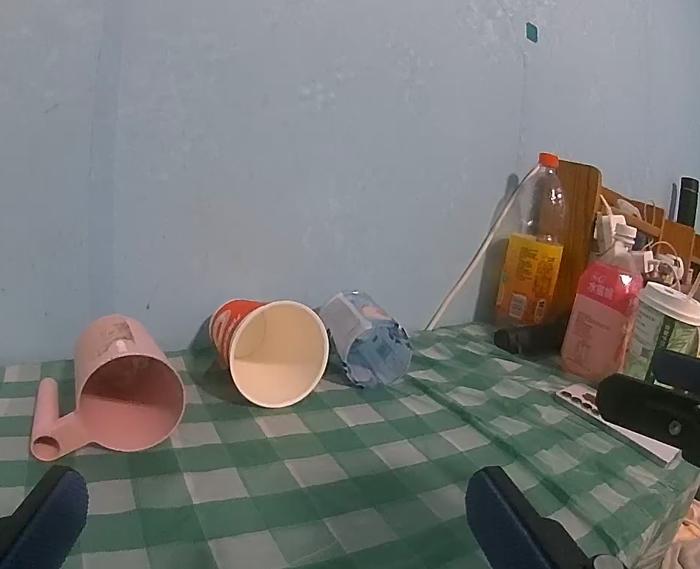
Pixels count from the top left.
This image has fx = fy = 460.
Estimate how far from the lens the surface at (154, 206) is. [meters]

0.394 meters

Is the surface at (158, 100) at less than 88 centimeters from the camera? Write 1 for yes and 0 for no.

1

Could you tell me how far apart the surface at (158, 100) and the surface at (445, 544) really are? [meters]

0.419 meters

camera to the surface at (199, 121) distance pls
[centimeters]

39.6 centimeters

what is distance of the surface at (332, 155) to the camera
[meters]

0.484 meters

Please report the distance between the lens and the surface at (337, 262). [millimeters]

524 millimeters

